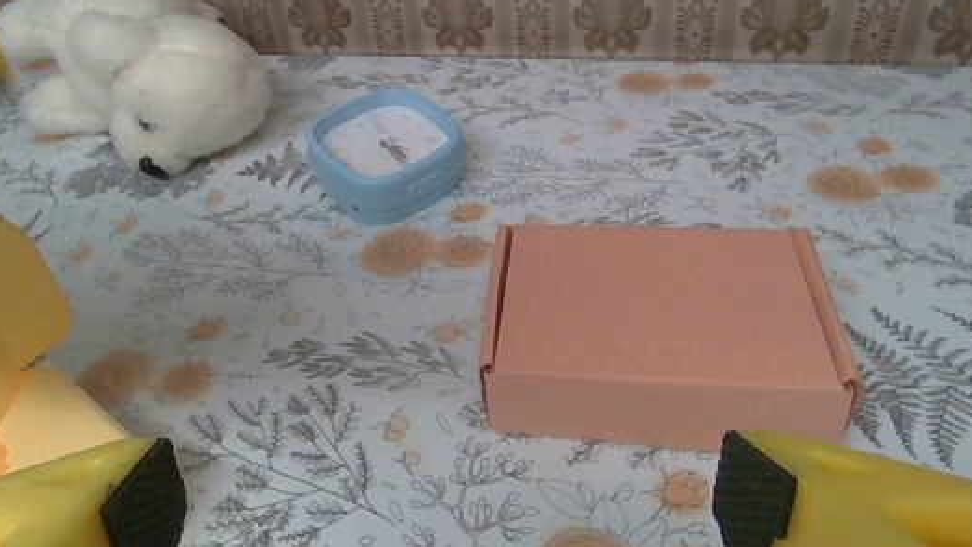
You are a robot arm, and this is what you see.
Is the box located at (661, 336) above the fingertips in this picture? yes
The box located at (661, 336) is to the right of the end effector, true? yes
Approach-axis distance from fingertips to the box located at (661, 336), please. 18.9cm
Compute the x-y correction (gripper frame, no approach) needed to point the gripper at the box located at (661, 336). right 9.6cm / down 11.9cm
